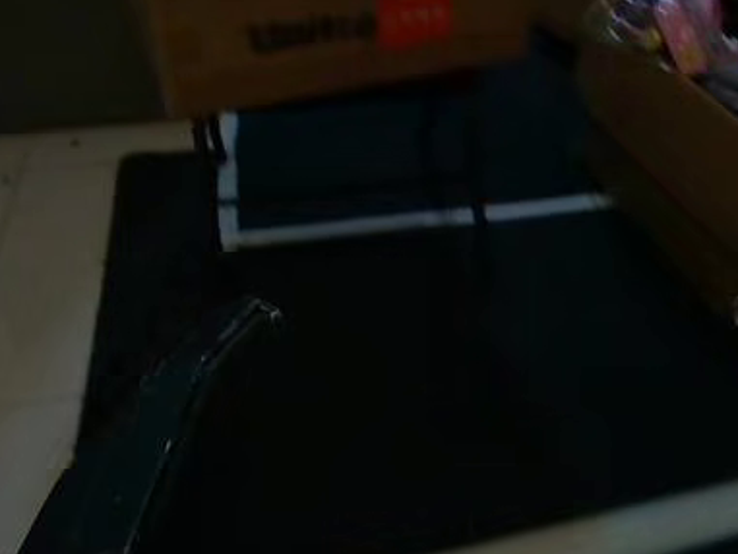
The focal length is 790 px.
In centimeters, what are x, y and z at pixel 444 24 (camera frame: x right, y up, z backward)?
(8.4, 28.3, -86.4)

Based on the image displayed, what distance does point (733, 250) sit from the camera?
100.1cm

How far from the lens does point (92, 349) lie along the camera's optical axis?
1142 millimetres

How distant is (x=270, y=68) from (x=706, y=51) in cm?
59.8

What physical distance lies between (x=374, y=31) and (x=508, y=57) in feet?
0.599

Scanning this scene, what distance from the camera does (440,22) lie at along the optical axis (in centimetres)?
86.1

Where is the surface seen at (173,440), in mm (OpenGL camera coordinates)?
(-18, -15, -80)

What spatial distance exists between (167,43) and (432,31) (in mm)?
282

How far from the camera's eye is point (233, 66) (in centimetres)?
82.0

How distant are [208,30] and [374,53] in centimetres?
18.0

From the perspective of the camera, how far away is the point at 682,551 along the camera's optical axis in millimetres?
852

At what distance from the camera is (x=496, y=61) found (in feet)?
3.029

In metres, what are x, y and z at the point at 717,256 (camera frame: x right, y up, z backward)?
(0.475, 0.028, -1.038)

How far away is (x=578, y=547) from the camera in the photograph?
0.863 meters

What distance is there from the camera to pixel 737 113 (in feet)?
3.174

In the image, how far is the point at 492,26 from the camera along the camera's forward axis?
0.889m

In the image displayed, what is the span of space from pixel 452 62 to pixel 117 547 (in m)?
0.884
